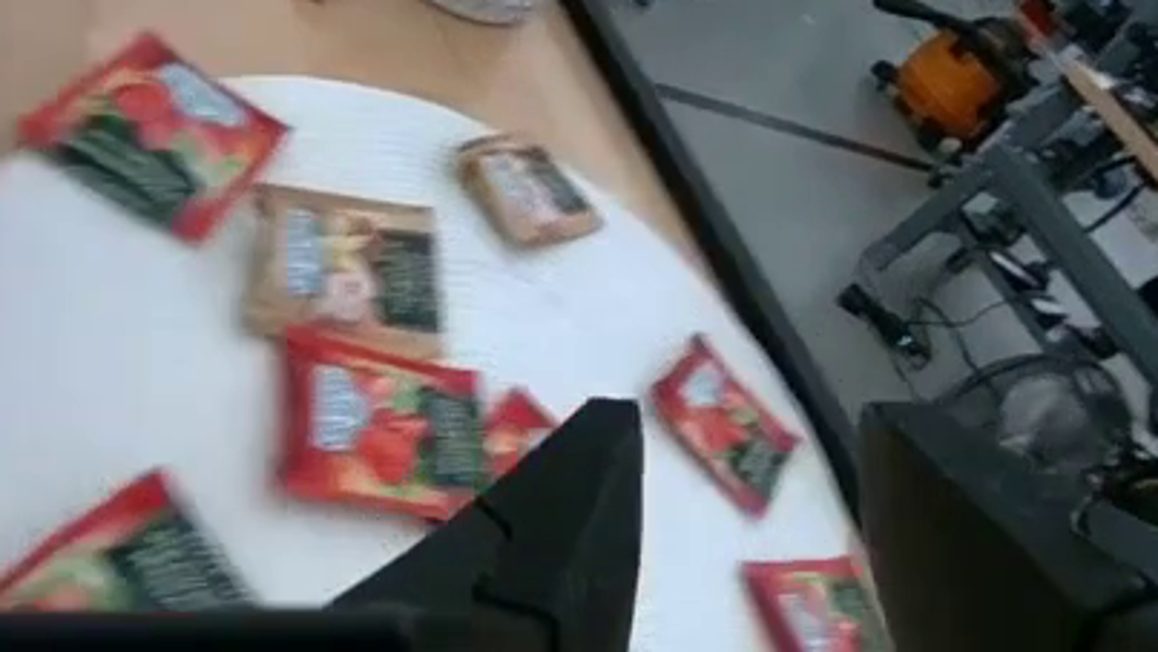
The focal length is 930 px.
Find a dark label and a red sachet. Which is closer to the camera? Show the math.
Dark label: at (403, 254), depth ~ 36.7 cm
Red sachet: at (716, 415), depth ~ 43.0 cm
Depths: 36.7 < 43.0
Closer to the camera: dark label
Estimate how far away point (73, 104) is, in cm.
31.2
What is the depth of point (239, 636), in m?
0.034
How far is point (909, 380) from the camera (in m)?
2.492
